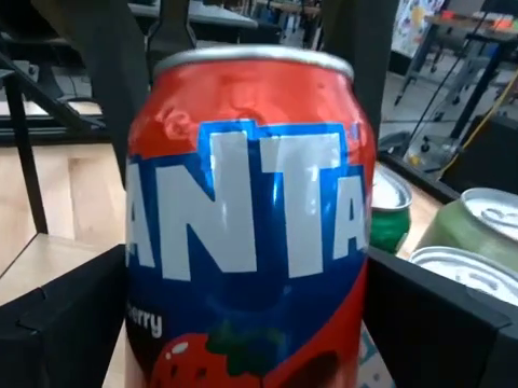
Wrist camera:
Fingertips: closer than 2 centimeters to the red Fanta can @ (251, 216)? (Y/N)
N
